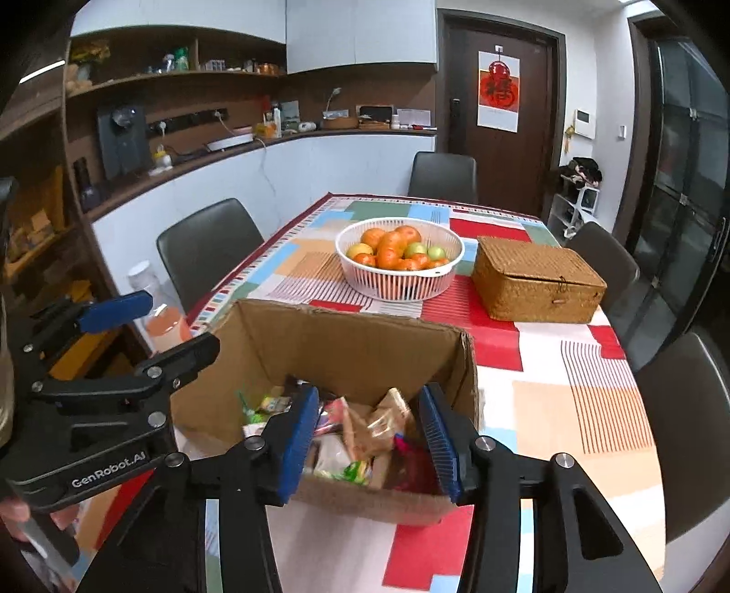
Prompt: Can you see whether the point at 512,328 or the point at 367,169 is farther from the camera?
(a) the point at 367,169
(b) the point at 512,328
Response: a

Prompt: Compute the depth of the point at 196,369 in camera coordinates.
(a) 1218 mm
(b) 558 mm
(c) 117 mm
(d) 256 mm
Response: c

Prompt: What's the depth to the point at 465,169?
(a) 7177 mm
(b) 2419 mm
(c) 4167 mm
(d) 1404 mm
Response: d

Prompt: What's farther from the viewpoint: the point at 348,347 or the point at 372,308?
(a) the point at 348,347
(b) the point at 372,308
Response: b

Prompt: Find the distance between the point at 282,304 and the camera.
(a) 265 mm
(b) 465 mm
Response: a

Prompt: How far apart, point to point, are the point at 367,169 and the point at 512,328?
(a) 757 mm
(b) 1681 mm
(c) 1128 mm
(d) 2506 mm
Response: b

